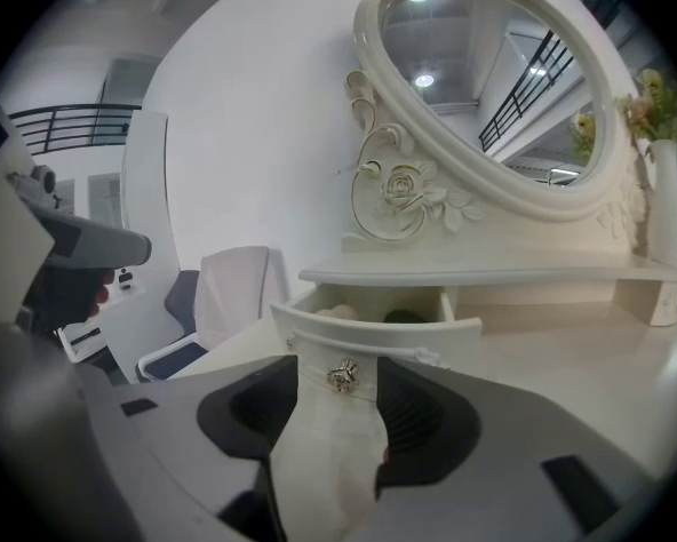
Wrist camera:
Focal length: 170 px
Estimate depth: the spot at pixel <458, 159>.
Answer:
Roughly 0.186 meters.
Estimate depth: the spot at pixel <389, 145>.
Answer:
Roughly 0.230 meters.
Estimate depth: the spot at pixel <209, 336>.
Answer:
Roughly 0.539 meters.
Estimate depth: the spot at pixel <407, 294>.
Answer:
Roughly 0.180 meters.
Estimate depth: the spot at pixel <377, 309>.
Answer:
Roughly 0.200 meters.
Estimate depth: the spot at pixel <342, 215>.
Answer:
Roughly 0.342 meters.
